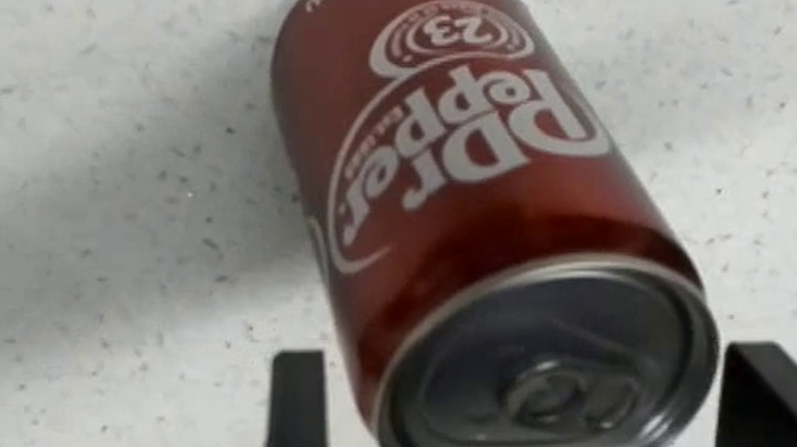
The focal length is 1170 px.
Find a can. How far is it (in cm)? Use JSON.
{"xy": [513, 283], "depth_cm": 16.7}
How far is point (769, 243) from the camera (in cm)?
31.2
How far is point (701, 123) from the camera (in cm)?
28.1
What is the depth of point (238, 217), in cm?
27.5
